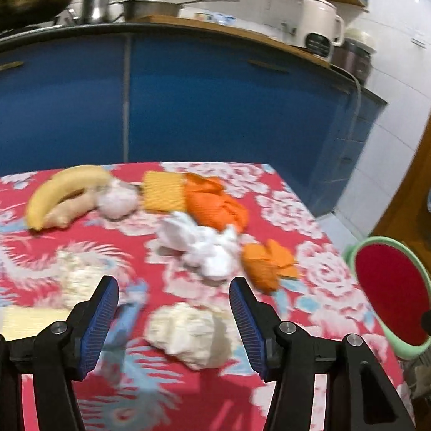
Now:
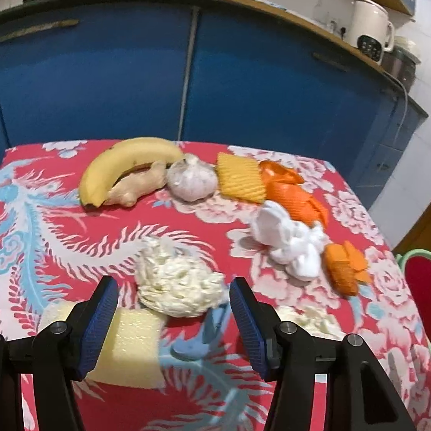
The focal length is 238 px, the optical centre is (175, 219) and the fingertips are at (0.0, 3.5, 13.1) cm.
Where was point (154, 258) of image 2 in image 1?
[65, 266]
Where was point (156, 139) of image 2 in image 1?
[89, 166]
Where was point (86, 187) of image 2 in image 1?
[29, 215]
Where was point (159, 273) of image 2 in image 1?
[69, 278]
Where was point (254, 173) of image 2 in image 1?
[175, 187]
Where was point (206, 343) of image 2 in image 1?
[114, 335]
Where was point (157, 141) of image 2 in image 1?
[89, 168]
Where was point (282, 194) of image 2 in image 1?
[198, 202]
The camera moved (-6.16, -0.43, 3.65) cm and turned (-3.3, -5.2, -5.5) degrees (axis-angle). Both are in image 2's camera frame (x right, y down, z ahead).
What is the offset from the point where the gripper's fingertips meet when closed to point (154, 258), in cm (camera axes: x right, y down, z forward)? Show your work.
Match in image 1: (65, 266)
Lens distortion: too large to triangulate
Estimated depth ≈ 15.1 cm
Right of the camera = (x - centre x) * depth / focal length = (154 - 175) * 15.1 / 238 = -1.3 cm
Down from the camera = (y - centre y) * depth / focal length = (258 - 219) * 15.1 / 238 = 2.5 cm
From the fingertips = (right, down, depth) - fingertips = (-1.3, 2.5, 15.1) - (0.0, 3.5, 13.1) = (-1.3, -1.0, 2.0) cm
Would closing now pinch that exact spot? no
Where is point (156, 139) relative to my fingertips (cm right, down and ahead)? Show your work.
Match in image 1: (89, 166)
Lens distortion: too large to triangulate
Estimated depth ≈ 28.5 cm
Right of the camera ≈ -2.5 cm
Down from the camera ≈ -10.0 cm
From the fingertips = (right, down, depth) - fingertips = (-2.5, -10.0, 28.5) - (0.0, 3.5, 13.1) = (-2.5, -13.5, 15.4) cm
Would closing now pinch that exact spot? no
